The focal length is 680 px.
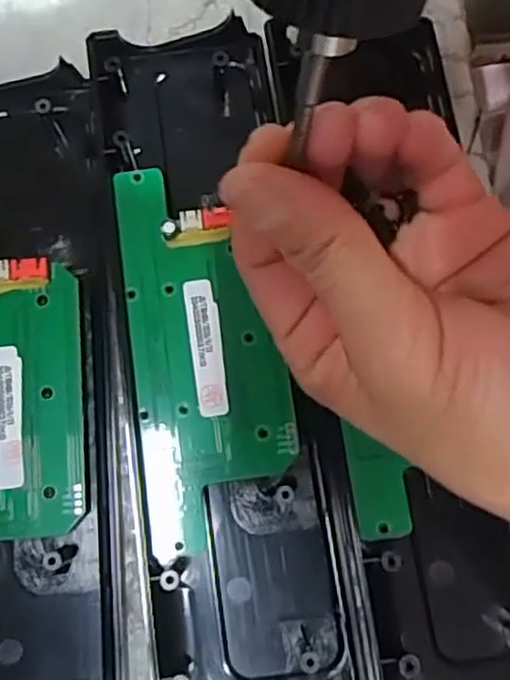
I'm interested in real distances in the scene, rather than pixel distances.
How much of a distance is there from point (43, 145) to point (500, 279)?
18.4 centimetres

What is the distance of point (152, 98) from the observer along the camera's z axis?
26.7cm

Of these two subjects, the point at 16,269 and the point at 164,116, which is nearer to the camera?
the point at 16,269

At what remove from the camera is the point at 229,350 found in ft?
0.80

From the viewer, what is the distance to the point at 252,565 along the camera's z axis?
239 millimetres

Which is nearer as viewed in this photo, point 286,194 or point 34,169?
point 286,194

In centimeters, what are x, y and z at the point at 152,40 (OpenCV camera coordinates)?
(-4.3, -12.6, 28.0)

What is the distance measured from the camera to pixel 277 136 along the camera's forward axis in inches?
5.84

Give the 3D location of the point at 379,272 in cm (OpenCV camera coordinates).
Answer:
(2.7, -1.5, 14.8)

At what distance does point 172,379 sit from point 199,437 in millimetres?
23

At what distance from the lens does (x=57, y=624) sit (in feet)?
0.76

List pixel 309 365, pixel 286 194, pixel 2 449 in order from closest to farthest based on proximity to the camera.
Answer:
1. pixel 286 194
2. pixel 309 365
3. pixel 2 449

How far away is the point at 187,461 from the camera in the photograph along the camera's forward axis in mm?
237

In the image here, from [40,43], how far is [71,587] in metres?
0.21

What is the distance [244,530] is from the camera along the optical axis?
24.1 centimetres

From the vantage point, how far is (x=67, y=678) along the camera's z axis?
230mm

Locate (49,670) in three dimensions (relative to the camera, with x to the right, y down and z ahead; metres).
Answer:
(-0.069, 0.111, 0.230)

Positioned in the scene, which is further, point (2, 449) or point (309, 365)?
point (2, 449)

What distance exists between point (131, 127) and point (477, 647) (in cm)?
22.6

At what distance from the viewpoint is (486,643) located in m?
0.24

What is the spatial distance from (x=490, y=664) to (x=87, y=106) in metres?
0.25

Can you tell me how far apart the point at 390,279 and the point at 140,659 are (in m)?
0.16

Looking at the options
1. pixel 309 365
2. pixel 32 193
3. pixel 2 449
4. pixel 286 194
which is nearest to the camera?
pixel 286 194
